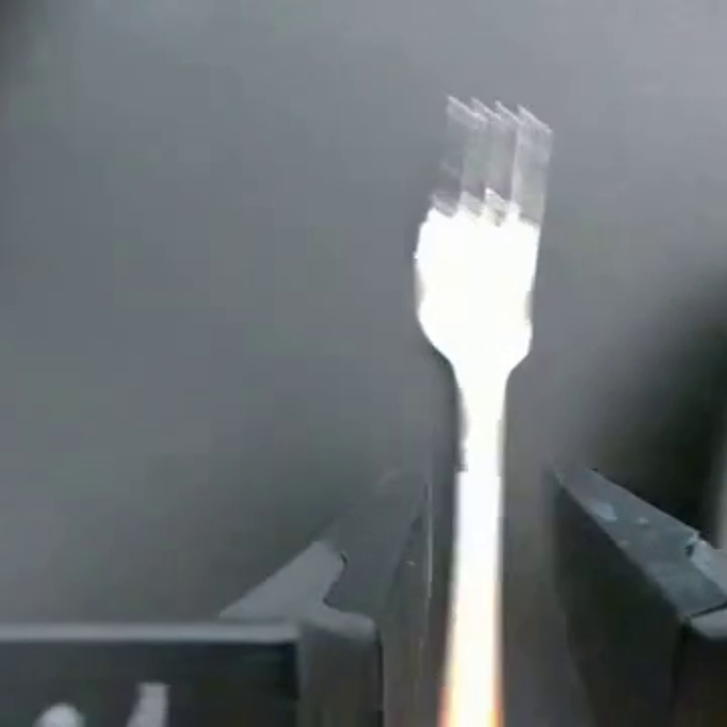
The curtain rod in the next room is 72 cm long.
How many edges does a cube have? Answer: A cube has 12 edges.
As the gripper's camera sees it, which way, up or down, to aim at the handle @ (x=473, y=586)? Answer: Down, as the camera sees it.
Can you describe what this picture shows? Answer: A bright white fork stands out against a plain grey background, with its handle between the dark jaws of a gripper.
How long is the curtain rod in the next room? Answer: 72 cm.
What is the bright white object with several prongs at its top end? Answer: It is a fork.
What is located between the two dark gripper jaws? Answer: The handle of the fork.
